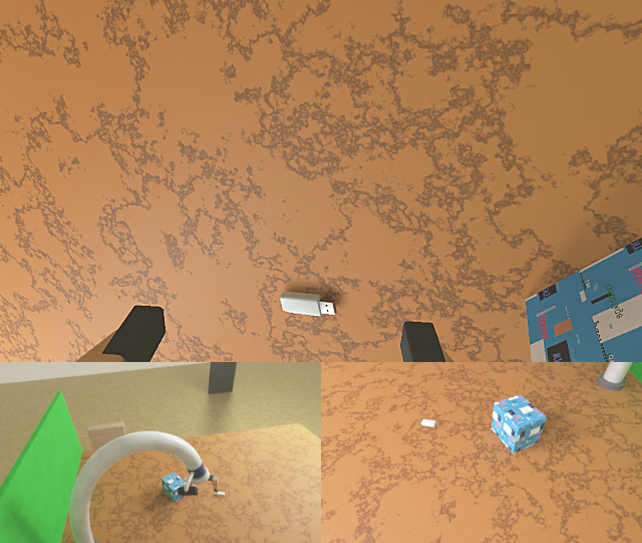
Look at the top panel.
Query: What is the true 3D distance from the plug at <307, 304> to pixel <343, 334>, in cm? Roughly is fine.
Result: The distance is about 4 centimetres.
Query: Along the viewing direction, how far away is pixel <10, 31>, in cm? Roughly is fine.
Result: About 33 centimetres.
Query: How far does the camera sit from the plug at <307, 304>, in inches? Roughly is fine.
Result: 13 inches from the camera.
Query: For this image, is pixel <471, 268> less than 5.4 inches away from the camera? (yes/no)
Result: no
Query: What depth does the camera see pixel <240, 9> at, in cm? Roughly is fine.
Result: 25 centimetres.
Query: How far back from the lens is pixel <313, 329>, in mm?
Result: Around 351 millimetres.
